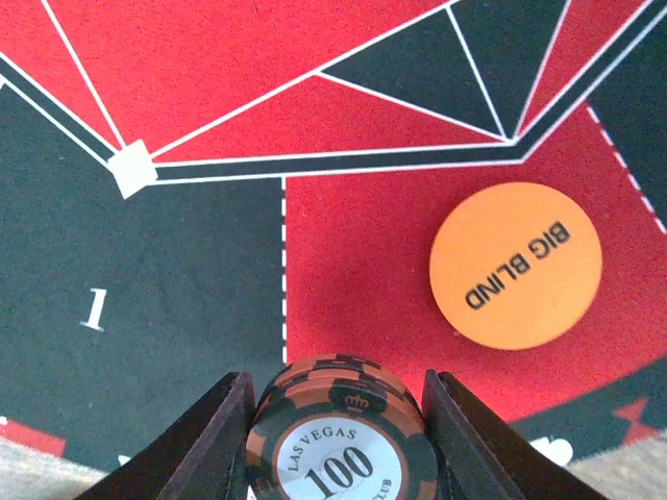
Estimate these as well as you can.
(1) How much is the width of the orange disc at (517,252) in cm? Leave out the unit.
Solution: 5
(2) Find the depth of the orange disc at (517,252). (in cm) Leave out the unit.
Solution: 12
